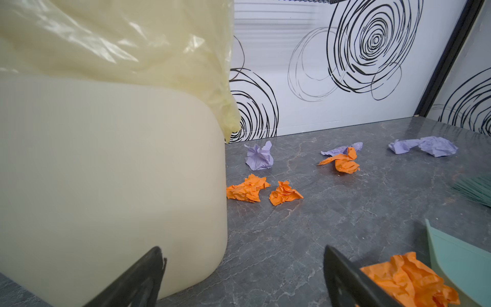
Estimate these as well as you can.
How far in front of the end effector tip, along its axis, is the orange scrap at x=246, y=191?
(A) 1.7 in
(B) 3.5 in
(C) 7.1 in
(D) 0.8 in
(C) 7.1 in
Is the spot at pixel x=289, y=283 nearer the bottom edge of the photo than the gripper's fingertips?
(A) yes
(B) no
(A) yes
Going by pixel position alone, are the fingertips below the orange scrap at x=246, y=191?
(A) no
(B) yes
(B) yes
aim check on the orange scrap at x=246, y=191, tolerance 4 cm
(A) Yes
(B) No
(B) No
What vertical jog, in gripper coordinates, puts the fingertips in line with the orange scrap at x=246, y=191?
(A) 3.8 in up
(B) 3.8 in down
(B) 3.8 in down
